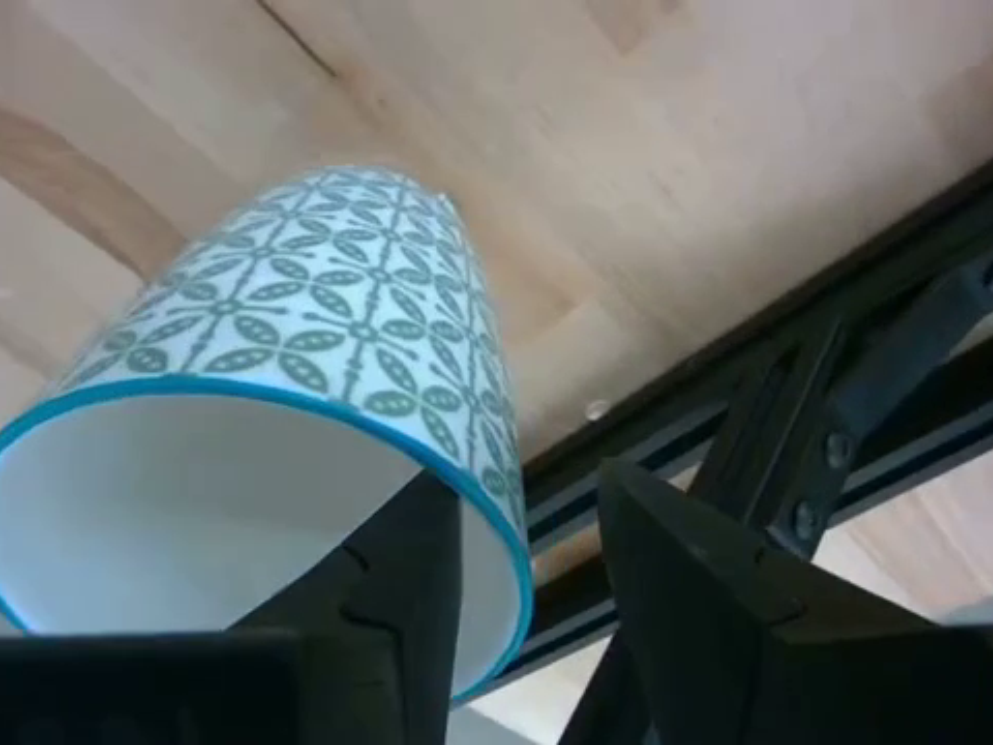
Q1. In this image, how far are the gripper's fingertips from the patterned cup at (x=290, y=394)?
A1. 2 in

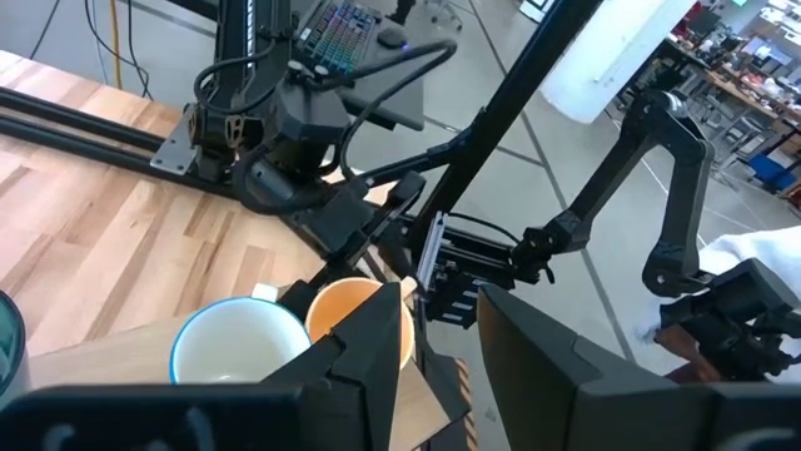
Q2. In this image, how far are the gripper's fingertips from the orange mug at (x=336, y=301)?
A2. 9 in

